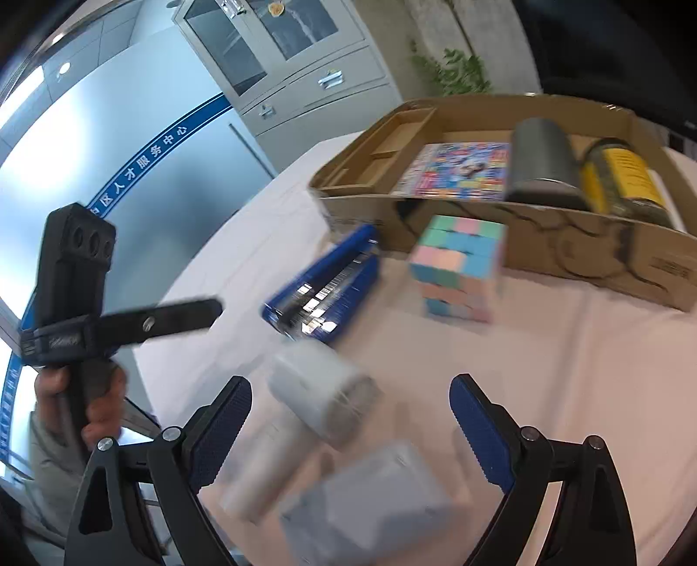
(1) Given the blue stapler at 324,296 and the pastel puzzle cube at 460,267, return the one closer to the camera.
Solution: the pastel puzzle cube
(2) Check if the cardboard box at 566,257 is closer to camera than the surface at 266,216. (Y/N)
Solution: Y
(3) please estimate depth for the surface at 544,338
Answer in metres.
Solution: 0.175 metres
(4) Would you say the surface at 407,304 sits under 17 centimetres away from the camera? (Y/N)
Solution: N
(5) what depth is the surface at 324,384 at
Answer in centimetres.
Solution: 17.5 centimetres
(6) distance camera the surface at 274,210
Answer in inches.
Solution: 23.1 inches
